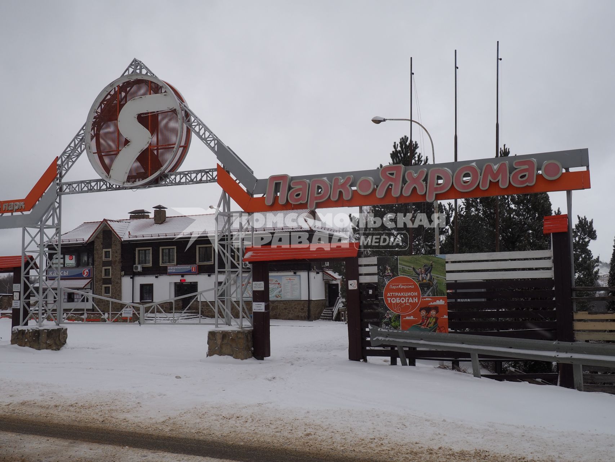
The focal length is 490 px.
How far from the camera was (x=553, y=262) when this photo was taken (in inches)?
416

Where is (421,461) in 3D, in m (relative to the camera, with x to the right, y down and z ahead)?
(1.33, 2.68, 5.75)

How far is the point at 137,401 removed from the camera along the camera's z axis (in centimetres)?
898

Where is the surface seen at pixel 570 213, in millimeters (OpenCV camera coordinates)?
(5942, -395, 11195)

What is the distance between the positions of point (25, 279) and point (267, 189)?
9661mm

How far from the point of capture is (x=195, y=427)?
7.24 meters

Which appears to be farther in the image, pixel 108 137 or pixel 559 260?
pixel 108 137

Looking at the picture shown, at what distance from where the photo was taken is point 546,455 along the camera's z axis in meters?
5.88

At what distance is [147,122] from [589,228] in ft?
100

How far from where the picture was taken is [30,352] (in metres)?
15.1

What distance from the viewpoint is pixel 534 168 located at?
11.9 meters

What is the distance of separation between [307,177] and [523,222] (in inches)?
592

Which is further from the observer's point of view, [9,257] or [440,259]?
[9,257]

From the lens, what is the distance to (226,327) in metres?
13.8

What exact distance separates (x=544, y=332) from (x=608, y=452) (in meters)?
4.93

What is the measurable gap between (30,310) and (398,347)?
1267cm

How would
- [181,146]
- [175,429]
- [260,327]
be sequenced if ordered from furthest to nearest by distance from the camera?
[181,146] > [260,327] > [175,429]

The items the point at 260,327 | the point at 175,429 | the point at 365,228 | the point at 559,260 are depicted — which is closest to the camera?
the point at 175,429

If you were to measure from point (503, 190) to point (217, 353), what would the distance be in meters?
8.44

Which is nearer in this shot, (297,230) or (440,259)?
(440,259)

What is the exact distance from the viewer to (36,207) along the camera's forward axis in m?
17.2

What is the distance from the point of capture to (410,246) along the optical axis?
71.3 ft

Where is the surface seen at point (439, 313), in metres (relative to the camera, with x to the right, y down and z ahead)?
(3.03, 1.89, 11.34)
